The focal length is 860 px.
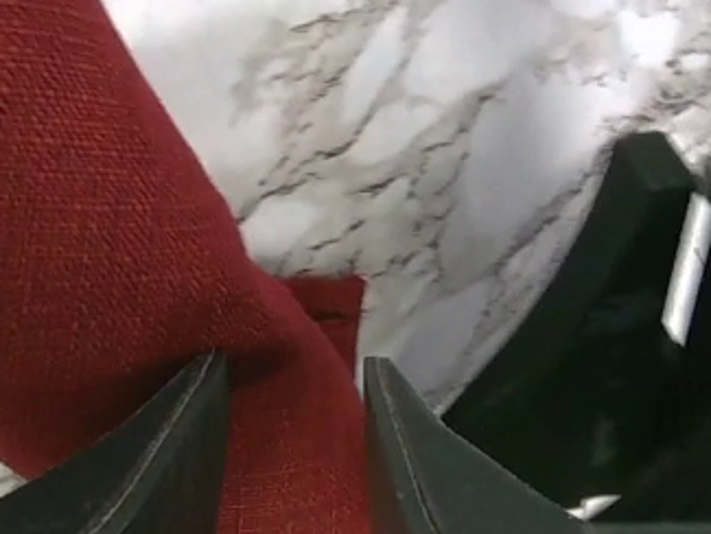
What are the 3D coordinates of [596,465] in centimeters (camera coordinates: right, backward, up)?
(5.9, -21.3, -4.9)

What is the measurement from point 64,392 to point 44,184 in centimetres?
3.3

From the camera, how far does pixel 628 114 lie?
0.27 m

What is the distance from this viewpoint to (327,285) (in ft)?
0.66

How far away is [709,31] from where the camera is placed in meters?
0.29

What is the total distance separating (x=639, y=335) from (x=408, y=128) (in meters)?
0.07

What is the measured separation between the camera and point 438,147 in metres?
0.22

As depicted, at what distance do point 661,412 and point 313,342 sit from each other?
9.4 centimetres

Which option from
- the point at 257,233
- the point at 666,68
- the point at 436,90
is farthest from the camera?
the point at 666,68

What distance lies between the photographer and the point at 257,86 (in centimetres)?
17.9

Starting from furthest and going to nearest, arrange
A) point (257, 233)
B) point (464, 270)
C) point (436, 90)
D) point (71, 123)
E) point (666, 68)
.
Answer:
point (666, 68) → point (464, 270) → point (436, 90) → point (257, 233) → point (71, 123)

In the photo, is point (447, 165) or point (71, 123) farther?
point (447, 165)

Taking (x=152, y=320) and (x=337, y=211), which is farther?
(x=337, y=211)

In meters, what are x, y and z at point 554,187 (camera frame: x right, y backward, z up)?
(0.059, -0.259, 0.024)

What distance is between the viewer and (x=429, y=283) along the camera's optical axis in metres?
0.23

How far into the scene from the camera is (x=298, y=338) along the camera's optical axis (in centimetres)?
15.3

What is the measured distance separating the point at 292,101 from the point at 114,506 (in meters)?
0.12

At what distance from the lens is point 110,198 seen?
0.408ft

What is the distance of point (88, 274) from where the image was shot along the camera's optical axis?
0.13 m

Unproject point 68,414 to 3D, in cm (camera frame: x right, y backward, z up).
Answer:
(-4.5, -13.4, -2.3)

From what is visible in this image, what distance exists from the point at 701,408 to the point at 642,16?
13.8 cm

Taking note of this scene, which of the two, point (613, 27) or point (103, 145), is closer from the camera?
point (103, 145)

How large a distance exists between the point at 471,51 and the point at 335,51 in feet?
0.15
